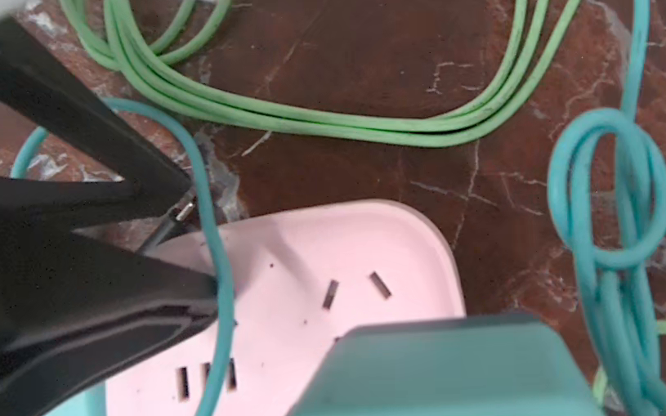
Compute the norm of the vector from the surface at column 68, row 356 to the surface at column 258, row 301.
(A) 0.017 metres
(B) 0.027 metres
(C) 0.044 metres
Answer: C
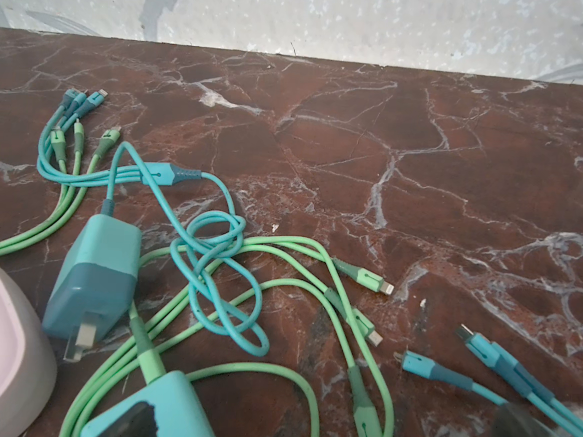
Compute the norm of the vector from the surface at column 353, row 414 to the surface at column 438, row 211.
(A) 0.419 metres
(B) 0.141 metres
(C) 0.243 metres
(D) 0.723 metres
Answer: B
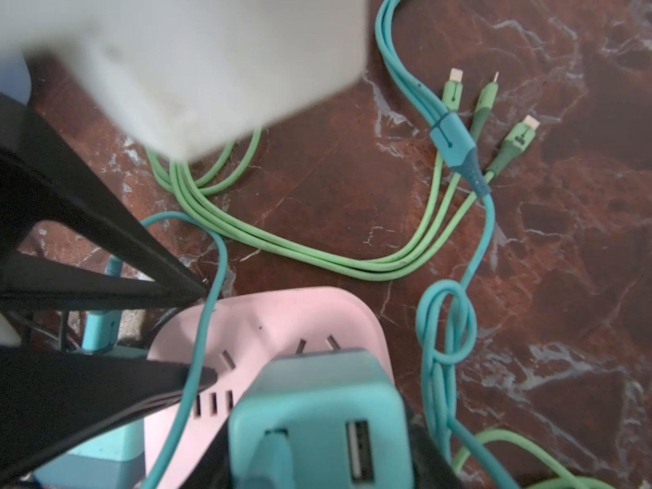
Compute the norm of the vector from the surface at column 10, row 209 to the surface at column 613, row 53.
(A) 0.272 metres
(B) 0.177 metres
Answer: A
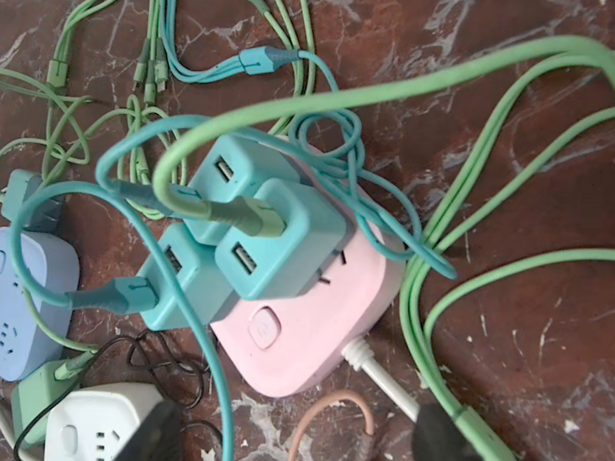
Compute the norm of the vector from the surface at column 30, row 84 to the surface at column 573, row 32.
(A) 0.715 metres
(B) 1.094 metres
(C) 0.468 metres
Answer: C
